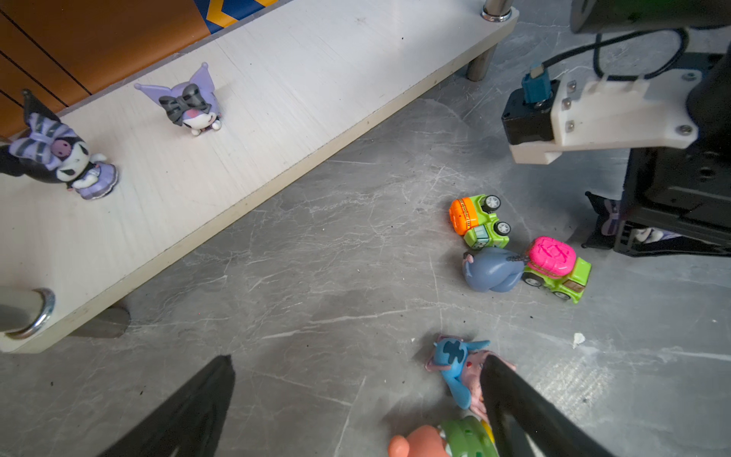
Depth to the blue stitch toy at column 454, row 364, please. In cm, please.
about 18 cm

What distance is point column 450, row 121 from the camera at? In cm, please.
about 30 cm

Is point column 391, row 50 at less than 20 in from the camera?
yes

